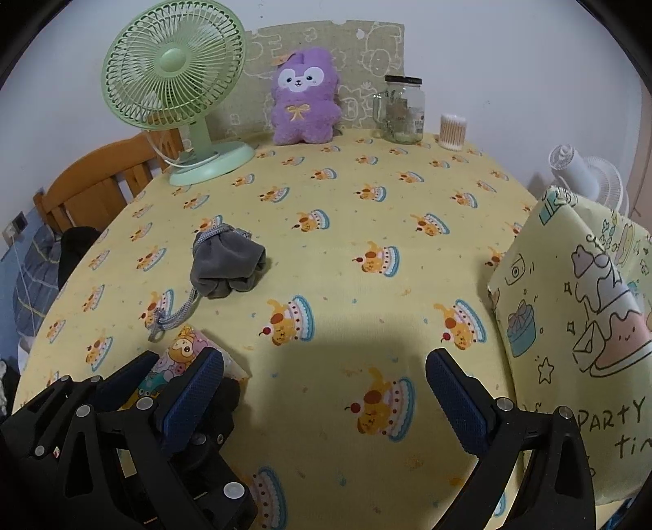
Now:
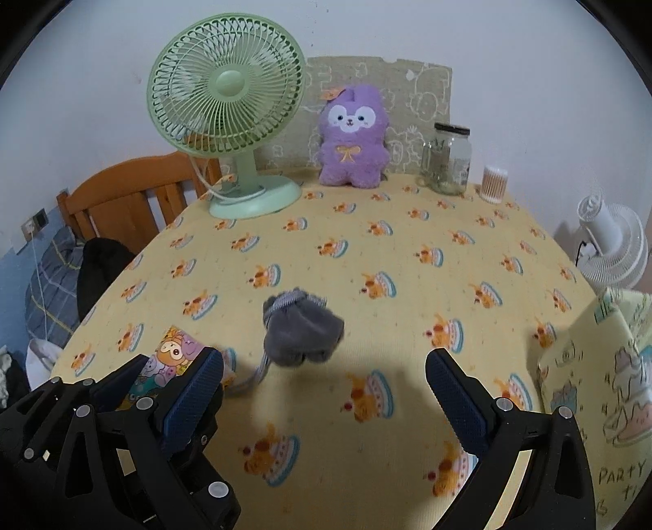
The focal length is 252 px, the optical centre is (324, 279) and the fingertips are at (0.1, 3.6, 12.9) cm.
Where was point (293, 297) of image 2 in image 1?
[217, 230]
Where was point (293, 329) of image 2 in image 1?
[214, 258]
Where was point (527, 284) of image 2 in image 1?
[481, 217]
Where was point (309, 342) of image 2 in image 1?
[229, 269]
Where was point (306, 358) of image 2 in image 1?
[232, 289]
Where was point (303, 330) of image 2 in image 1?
[223, 257]
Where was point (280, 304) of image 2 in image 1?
[204, 237]
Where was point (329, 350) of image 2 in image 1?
[251, 276]
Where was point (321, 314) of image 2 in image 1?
[243, 243]
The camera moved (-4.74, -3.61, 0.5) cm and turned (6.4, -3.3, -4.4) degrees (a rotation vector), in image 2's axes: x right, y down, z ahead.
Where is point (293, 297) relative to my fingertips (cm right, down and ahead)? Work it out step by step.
Match in image 1: (217, 230)
Lens distortion: too large to triangulate
Depth ≈ 18.2 cm
Right of the camera = (x − centre x) × depth ÷ focal length = (293 − 324) × 18.2 ÷ 252 = -2.2 cm
Down from the camera = (y − centre y) × depth ÷ focal length = (297 − 279) × 18.2 ÷ 252 = 1.3 cm
From the fingertips = (right, down, depth) − fingertips = (-2.2, 1.3, 18.2) − (0.1, 3.6, 12.9) = (-2.3, -2.3, 5.3) cm
Would the fingertips close on that exact spot? no
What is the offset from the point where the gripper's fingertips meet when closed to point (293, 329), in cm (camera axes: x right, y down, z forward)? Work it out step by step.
Match in image 1: (214, 258)
Lens distortion: too large to triangulate
Depth ≈ 16.6 cm
Right of the camera = (x − centre x) × depth ÷ focal length = (293 − 324) × 16.6 ÷ 252 = -2.0 cm
Down from the camera = (y − centre y) × depth ÷ focal length = (329 − 279) × 16.6 ÷ 252 = 3.3 cm
From the fingertips = (right, down, depth) − fingertips = (-2.0, 3.3, 16.6) − (0.1, 3.6, 12.9) = (-2.1, -0.3, 3.7) cm
Would the fingertips close on that exact spot? no
